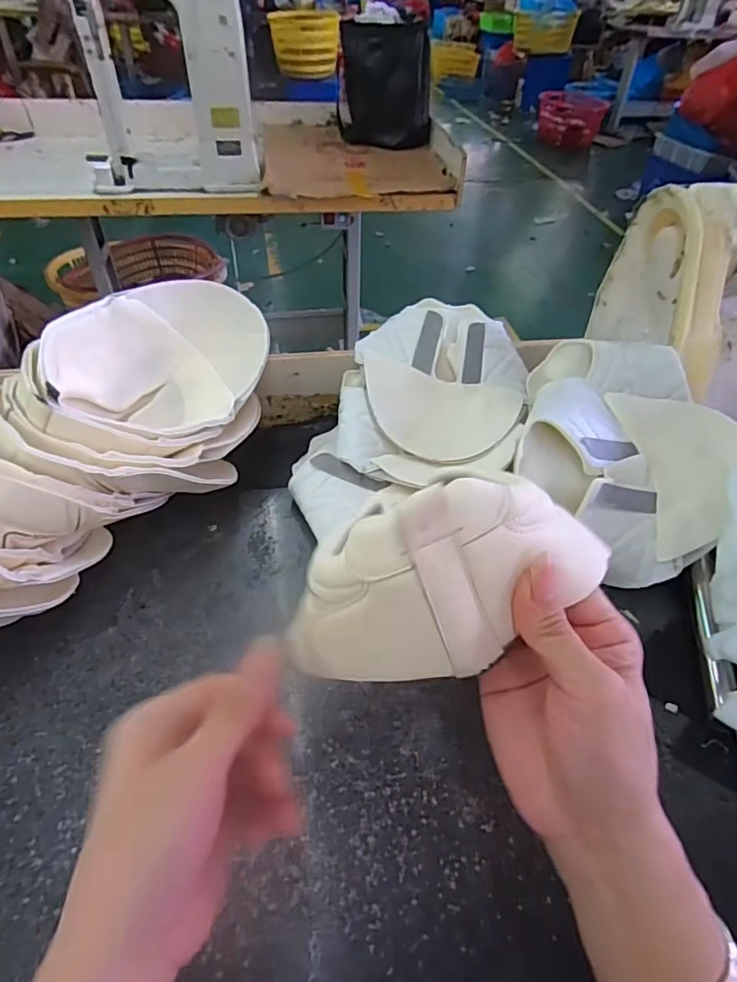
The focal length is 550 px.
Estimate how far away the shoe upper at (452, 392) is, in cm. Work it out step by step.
Edges: (363, 373), (528, 373)
True size ≈ 17.0 cm
Size in the image = 528 - 363 = 165 px
Depth = focal length * true size / size in the image = 550 * 17.0 / 165 = 56.7 cm
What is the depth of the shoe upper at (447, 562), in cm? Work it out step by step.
Edges: (303, 673), (549, 496)
True size ≈ 12.9 cm
Size in the image = sqrt((549 - 303)^2 + (673 - 496)^2) = 303 px
Depth = focal length * true size / size in the image = 550 * 12.9 / 303 = 23.4 cm
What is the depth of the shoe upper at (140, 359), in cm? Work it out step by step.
Edges: (38, 355), (268, 355)
True size ≈ 21.5 cm
Size in the image = 268 - 38 = 230 px
Depth = focal length * true size / size in the image = 550 * 21.5 / 230 = 51.4 cm
